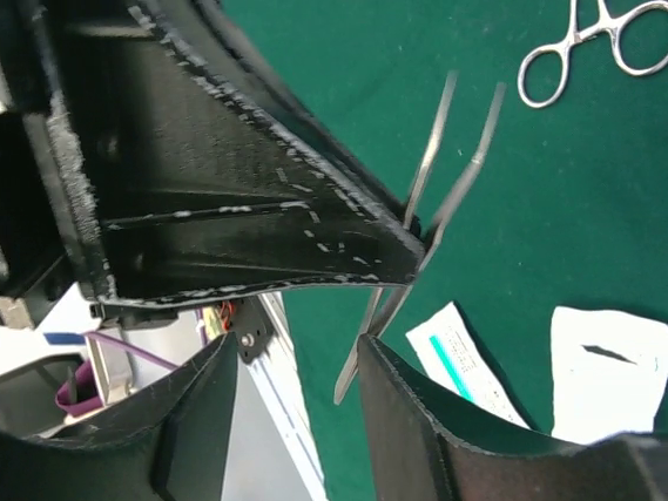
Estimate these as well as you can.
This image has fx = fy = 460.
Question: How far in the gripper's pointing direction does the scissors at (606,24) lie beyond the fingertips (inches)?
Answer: 5.3 in

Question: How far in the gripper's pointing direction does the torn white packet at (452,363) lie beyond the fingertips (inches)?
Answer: 2.6 in

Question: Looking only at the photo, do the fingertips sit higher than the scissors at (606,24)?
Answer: No

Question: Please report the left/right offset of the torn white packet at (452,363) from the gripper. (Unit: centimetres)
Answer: Right by 9.5 cm

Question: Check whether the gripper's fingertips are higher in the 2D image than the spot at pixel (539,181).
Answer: No

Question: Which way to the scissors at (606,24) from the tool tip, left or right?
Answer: Right

